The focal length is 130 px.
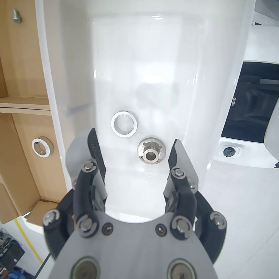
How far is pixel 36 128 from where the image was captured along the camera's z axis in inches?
10.80

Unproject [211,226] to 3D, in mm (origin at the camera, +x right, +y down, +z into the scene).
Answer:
(39, 47, 67)

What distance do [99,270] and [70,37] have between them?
22.4 cm

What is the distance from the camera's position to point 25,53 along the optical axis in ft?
0.711

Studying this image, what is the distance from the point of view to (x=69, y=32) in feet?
0.489

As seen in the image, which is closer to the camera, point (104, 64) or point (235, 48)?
point (235, 48)

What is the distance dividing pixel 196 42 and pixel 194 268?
24.2cm

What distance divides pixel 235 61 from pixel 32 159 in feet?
1.448

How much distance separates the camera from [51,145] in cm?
28.3

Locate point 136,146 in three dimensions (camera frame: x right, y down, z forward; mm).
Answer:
(-6, 14, 255)

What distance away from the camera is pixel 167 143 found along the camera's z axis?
0.799ft

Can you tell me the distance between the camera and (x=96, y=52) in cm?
20.0

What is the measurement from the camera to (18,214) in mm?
330

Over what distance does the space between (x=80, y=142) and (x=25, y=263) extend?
16.410 ft

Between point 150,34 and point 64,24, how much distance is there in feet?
0.381

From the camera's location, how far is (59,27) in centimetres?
13.2

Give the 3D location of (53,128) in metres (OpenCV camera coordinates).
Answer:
(-0.191, -0.023, 0.269)

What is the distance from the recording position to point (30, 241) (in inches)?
82.67

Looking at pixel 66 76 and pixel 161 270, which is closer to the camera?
pixel 161 270

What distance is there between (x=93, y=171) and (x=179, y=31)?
0.720 ft

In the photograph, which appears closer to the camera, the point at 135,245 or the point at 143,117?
the point at 135,245

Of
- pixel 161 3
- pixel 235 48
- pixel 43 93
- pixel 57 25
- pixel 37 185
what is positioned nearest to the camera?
pixel 235 48

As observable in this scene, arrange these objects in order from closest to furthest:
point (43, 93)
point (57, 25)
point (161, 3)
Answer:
1. point (57, 25)
2. point (161, 3)
3. point (43, 93)
